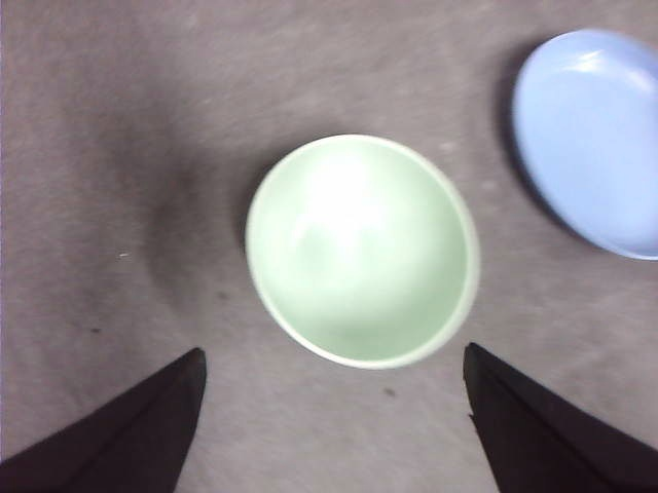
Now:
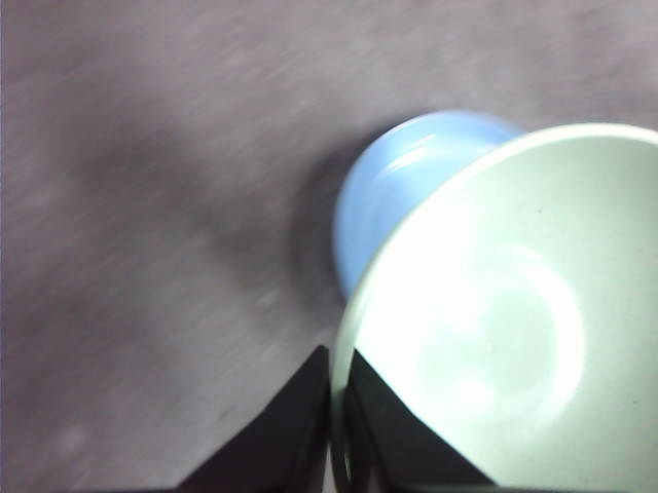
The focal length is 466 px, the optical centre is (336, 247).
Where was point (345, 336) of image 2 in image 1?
moved
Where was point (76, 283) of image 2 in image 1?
[309, 100]
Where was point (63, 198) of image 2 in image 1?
[303, 36]
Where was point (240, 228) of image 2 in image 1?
[427, 88]
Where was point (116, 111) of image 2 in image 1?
out of view
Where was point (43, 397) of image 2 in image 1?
hidden
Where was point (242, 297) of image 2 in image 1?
[425, 140]
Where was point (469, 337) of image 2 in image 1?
out of view
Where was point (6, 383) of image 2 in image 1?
[257, 157]
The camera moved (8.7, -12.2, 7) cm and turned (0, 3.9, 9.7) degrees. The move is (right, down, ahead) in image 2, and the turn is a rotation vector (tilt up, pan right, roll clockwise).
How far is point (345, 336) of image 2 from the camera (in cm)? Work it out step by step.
In image 1: it moved, so can't triangulate
Depth by eye ≈ 10.5 cm
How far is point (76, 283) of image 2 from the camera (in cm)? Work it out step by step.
In image 1: (309, 100)
Lens distortion: small
Without the rotation = (309, 100) rotated by (0, -3.9, -9.7) degrees = (252, 108)
Parallax in x = 252 − 76 = 176 px
Pixels from centre = 252 − 336 = -84 px
Depth = (focal length × move right − pixels from centre × move ahead) / parallax = (466 × 8.7 − (-84) × 7) / 176 = (4054.2 − (-588)) / 176 = 4642.2 / 176 = 26.4 cm
